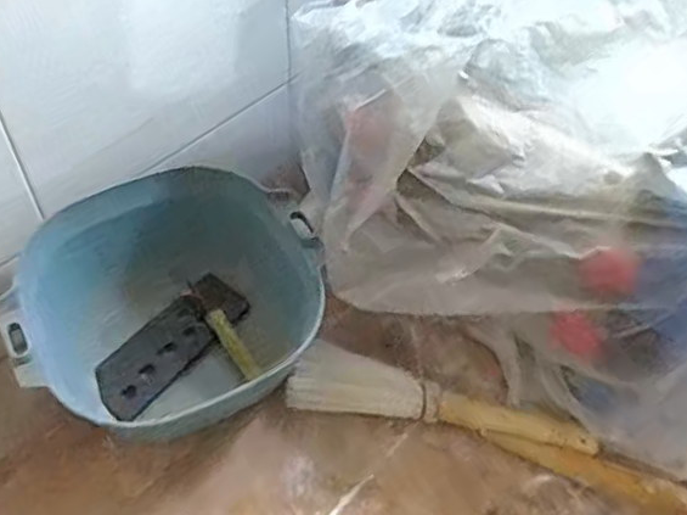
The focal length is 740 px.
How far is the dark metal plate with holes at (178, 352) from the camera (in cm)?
69.4
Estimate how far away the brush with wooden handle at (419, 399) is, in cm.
62.9
